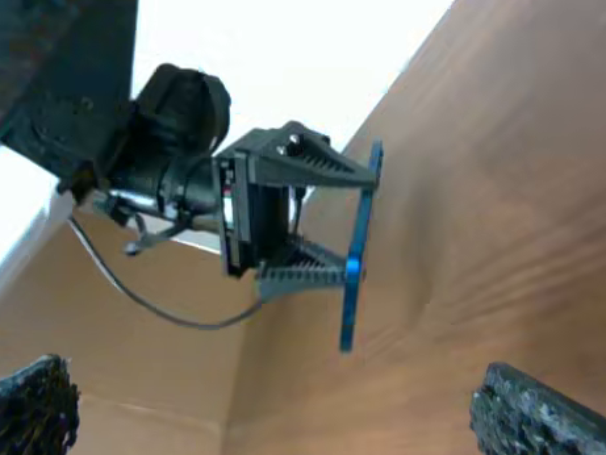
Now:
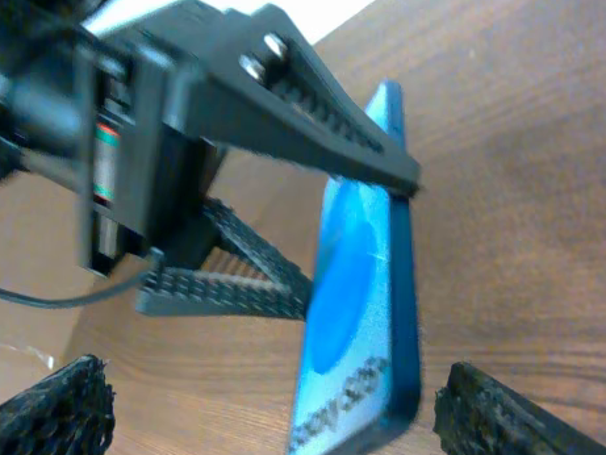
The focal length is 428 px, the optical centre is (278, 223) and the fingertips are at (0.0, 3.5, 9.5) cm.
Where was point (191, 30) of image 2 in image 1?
[253, 141]
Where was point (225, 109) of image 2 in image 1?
[271, 168]
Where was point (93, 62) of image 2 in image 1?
[218, 165]
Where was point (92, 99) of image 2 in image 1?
[219, 181]
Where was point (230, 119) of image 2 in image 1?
[275, 172]
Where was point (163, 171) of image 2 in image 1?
[255, 207]
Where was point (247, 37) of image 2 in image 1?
[279, 138]
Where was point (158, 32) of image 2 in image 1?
[239, 144]
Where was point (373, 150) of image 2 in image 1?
[349, 172]
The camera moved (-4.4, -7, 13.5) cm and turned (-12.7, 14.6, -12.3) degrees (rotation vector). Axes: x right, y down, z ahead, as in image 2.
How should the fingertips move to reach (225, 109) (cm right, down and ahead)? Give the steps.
Same point in image 1: (271, 168)
Lens distortion: small
With the camera's turn undone = (271, 168) rotated by (12.7, -14.6, 12.3) degrees = (180, 51)
Shift in y = 51 - 109 = -58 px
Pixels from centre = 51 - 223 = -172 px
Depth = (focal length × move down - pixels from centre × move ahead) / shift = (428 × (-7) - (-172) × 13.5) / (-58) = (-2996 - (-2322)) / (-58) = -674 / (-58) = 11.6 cm
Right of the camera = (x - centre x) × depth / focal length = (225 - 278) × 11.6 / 428 = -1.4 cm
Down from the camera = (y - centre y) × depth / focal length = (109 - 223) × 11.6 / 428 = -3.1 cm
Offset = (right, down, depth) - fingertips = (-1.4, -3.1, 11.6) - (0.0, 3.5, 9.5) = (-1.4, -6.6, 2.1) cm
Between the fingers? no
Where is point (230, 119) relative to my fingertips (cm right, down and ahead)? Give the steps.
Same point in image 1: (275, 172)
Lens distortion: small
With the camera's turn undone = (275, 172) rotated by (12.7, -14.6, 12.3) degrees = (183, 57)
Shift in y = 57 - 119 = -62 px
Pixels from centre = 57 - 223 = -166 px
Depth = (focal length × move down - pixels from centre × move ahead) / shift = (428 × (-7) - (-166) × 13.5) / (-62) = (-2996 - (-2241)) / (-62) = -755 / (-62) = 12.2 cm
Right of the camera = (x - centre x) × depth / focal length = (230 - 278) × 12.2 / 428 = -1.4 cm
Down from the camera = (y - centre y) × depth / focal length = (119 - 223) × 12.2 / 428 = -3.0 cm
Offset = (right, down, depth) - fingertips = (-1.4, -3.0, 12.2) - (0.0, 3.5, 9.5) = (-1.4, -6.5, 2.7) cm
Between the fingers? no
